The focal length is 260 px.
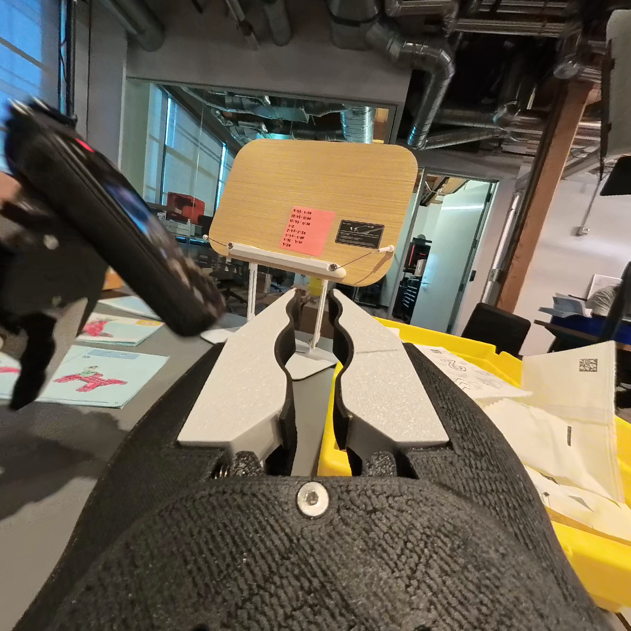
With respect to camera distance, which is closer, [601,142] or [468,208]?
[601,142]

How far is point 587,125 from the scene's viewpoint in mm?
2363

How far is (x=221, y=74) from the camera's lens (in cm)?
266.1

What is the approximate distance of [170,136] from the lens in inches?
158.07

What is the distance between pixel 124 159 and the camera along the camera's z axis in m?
2.996

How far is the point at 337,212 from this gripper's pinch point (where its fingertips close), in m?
0.319

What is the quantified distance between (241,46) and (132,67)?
4.096 ft

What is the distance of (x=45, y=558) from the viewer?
133 mm

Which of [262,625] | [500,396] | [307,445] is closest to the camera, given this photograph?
[262,625]

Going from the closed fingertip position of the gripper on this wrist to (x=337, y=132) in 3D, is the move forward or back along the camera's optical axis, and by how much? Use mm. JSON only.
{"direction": "forward", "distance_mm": 3899}

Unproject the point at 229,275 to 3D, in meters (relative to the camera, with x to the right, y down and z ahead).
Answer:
(-1.350, -0.624, 4.174)

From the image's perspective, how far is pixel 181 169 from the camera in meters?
4.411

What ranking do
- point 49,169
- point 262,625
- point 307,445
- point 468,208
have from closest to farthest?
1. point 262,625
2. point 49,169
3. point 307,445
4. point 468,208

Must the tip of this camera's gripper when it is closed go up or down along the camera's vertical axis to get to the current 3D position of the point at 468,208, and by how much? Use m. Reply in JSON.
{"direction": "up", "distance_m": 1.574}

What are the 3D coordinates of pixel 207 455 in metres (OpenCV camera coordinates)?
(-0.025, 0.033, 0.061)

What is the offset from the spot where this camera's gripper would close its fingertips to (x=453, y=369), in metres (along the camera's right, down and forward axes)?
(0.133, 0.066, 0.102)

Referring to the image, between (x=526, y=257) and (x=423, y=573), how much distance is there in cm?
305.7

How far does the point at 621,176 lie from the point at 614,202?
5.045 meters

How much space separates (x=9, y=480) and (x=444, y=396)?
25.8cm

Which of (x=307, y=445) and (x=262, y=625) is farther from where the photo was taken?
(x=307, y=445)

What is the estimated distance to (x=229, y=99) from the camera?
3407 mm

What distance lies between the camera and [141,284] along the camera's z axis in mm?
132

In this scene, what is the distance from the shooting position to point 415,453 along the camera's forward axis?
0.202 feet

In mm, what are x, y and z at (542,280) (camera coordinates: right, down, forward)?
(3498, -544, 4075)

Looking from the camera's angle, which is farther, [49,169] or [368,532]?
[49,169]

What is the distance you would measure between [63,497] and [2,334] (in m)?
0.106

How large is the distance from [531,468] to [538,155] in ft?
10.470
